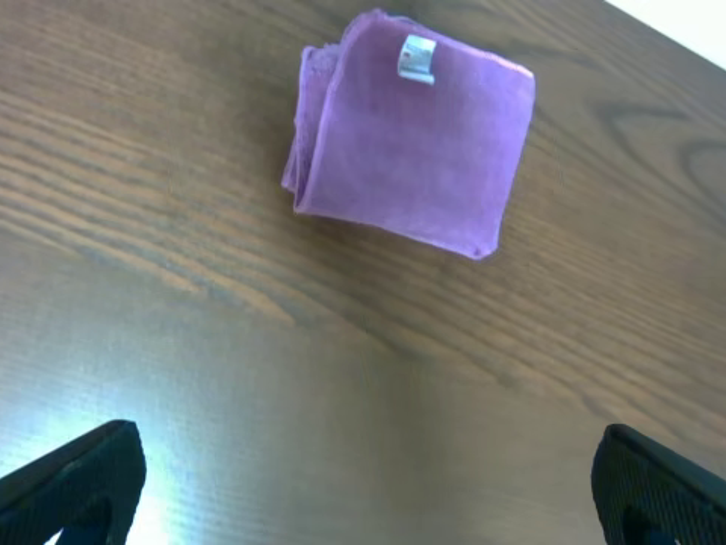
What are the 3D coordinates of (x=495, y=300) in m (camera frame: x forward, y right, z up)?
(0.374, 0.101, -0.021)

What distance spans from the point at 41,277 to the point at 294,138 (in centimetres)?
17.8

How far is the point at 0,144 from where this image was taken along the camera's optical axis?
0.288m

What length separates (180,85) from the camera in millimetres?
320

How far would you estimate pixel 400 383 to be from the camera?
0.347 metres

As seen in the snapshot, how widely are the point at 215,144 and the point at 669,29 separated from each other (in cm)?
42.3

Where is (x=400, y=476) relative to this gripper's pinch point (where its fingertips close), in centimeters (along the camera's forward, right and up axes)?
(24.6, 2.7, -10.8)

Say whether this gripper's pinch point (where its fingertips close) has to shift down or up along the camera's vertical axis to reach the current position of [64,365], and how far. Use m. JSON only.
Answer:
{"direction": "down", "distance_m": 0.021}

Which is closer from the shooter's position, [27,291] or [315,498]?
[27,291]

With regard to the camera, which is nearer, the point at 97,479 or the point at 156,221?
the point at 97,479

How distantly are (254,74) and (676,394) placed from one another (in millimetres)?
426

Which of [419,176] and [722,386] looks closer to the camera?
[419,176]

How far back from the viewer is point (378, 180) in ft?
0.973

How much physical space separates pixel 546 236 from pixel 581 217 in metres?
0.039

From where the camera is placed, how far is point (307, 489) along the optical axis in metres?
0.323

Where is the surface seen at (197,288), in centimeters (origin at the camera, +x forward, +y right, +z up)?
(31.3, -10.6, -1.0)

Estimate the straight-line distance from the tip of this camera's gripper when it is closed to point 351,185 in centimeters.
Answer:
21.4

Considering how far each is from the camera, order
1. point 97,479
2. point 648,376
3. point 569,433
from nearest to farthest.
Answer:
point 97,479 < point 569,433 < point 648,376

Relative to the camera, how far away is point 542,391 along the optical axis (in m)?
0.379

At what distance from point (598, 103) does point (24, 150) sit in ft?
1.408

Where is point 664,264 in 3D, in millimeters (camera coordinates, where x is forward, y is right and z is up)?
(424, 263, 7)

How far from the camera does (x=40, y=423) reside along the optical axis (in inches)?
11.09

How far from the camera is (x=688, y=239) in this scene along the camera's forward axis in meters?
0.435

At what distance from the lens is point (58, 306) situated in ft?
0.950

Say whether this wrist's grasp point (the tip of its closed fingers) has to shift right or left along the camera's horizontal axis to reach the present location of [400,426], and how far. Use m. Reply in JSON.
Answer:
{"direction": "right", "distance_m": 0.027}

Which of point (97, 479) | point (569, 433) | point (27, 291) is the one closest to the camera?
point (97, 479)

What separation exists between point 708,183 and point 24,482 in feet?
1.767
